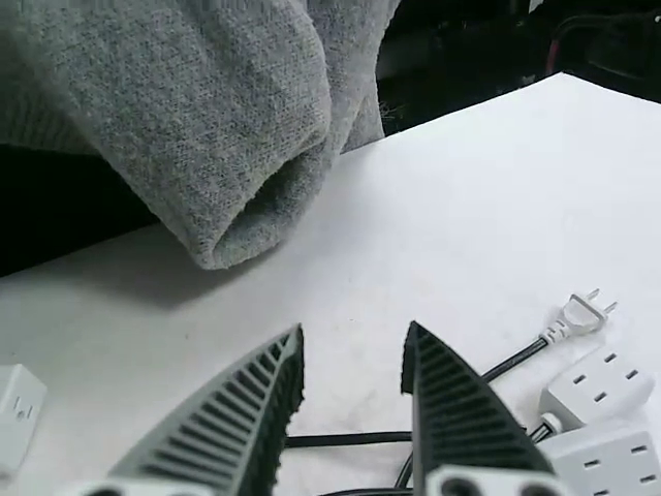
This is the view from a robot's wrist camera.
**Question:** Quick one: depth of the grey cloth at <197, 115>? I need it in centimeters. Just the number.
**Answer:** 24.4

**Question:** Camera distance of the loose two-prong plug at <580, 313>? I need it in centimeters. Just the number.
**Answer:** 24.6

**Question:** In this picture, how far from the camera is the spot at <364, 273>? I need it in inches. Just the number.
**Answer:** 11.2

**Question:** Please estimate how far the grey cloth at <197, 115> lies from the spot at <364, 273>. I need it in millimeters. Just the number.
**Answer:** 130

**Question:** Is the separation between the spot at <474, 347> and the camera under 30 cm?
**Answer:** yes

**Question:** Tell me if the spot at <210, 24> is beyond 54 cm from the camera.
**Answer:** no

